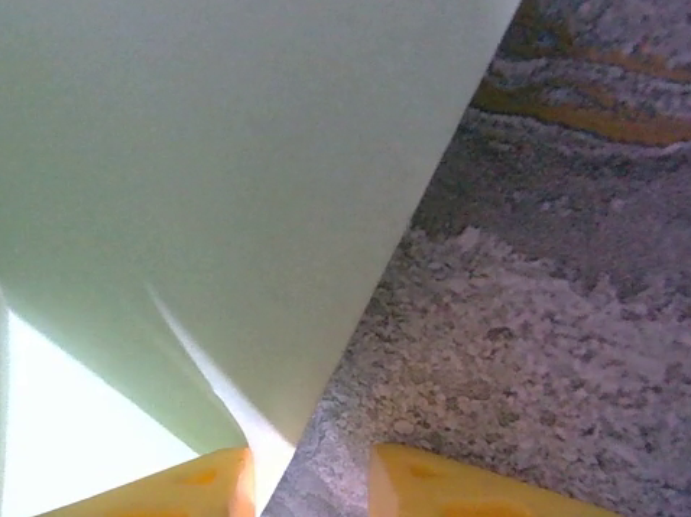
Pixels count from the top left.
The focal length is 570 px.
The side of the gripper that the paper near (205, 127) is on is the left.
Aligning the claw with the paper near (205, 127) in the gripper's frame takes 2 cm to the left and 5 cm up.
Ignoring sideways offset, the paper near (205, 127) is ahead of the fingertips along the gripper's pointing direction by 2 cm.
